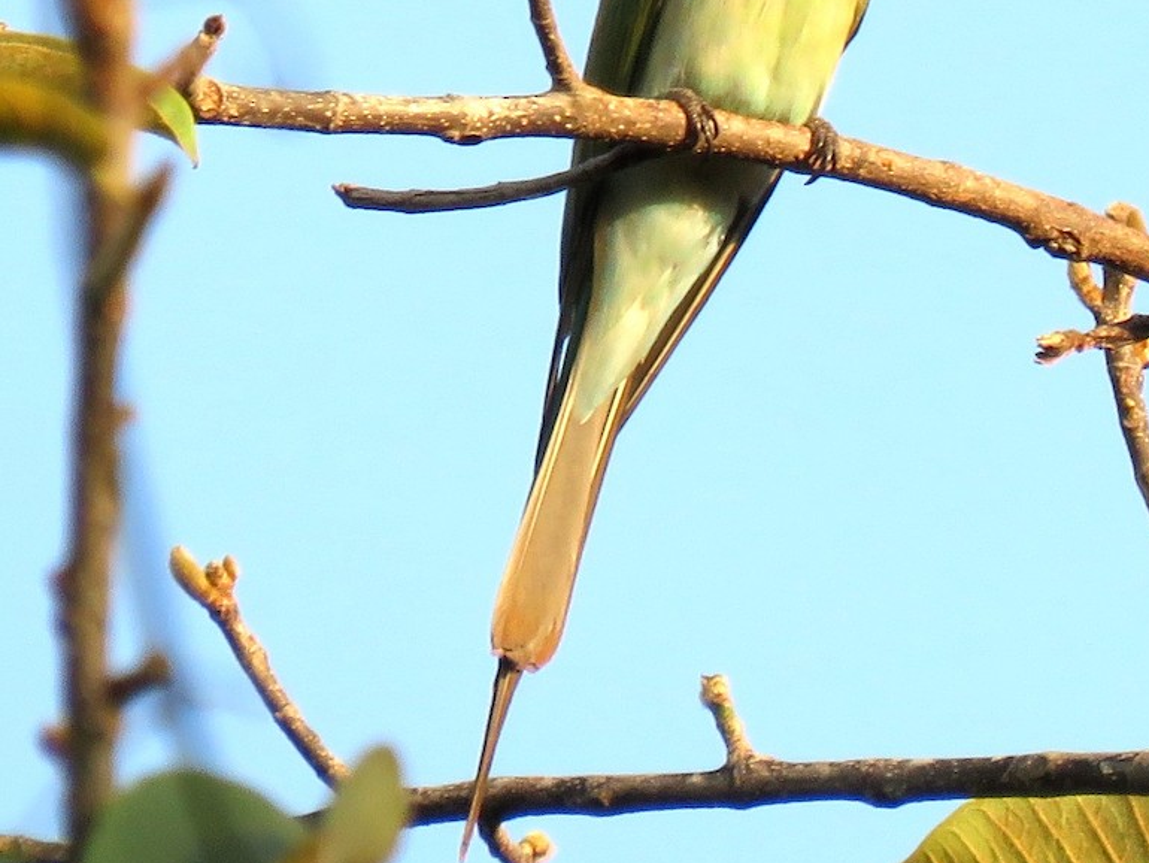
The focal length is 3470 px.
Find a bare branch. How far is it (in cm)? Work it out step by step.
Location: (491, 191)
Edge pixels: (348, 206), (648, 156)
Size in pixels = sqrt((648 - 348)^2 + (206 - 156)^2) = 304 px
Real size: about 5.4 cm
Distance from the camera = focal length * real size / size in pixels = 3470 * 5.4 / 304 = 61.6 cm
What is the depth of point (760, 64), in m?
0.841
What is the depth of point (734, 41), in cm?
84.0
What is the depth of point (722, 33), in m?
0.841
